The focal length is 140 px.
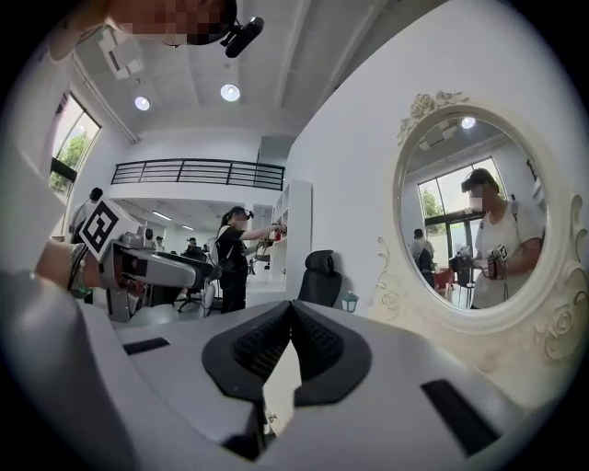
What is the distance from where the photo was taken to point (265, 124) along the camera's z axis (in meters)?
3.276

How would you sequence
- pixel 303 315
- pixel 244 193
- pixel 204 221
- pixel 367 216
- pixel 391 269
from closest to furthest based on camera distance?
pixel 303 315 → pixel 391 269 → pixel 367 216 → pixel 244 193 → pixel 204 221

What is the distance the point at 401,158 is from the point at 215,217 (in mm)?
4675

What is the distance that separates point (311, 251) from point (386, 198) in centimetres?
91.6

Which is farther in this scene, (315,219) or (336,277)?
(315,219)

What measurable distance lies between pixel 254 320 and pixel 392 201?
539 millimetres

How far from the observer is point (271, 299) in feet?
3.762

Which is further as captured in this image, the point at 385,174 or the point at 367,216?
the point at 367,216

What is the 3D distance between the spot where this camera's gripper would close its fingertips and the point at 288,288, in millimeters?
1173

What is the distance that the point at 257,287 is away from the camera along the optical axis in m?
1.289

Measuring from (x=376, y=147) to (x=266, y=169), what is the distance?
319.9 centimetres

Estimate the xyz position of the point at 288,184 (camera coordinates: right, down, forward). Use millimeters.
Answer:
(-80, -498, 1382)

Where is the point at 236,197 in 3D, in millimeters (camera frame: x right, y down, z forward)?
(-1383, -818, 3000)

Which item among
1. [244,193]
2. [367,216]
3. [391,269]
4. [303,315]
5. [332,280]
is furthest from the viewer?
[244,193]

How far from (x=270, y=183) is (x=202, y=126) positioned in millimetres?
2731

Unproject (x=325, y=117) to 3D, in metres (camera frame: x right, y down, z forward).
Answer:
(0.288, -1.152, 1.139)

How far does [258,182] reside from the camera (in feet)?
10.445

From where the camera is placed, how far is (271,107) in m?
3.130

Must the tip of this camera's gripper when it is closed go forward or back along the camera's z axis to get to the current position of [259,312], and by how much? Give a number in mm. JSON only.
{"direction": "back", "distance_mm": 26}

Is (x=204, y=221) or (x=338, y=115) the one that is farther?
(x=204, y=221)

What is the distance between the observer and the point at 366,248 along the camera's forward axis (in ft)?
2.163

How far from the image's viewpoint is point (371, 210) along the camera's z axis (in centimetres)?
63.4

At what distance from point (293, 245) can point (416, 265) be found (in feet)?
3.257

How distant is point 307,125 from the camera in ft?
5.515

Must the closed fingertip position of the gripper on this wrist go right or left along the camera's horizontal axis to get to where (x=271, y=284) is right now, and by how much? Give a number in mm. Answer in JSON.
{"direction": "left", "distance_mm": 253}

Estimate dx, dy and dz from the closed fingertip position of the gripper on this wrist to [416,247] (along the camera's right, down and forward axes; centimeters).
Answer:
(40.0, -0.4, 26.6)

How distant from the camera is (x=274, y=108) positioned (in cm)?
315.9
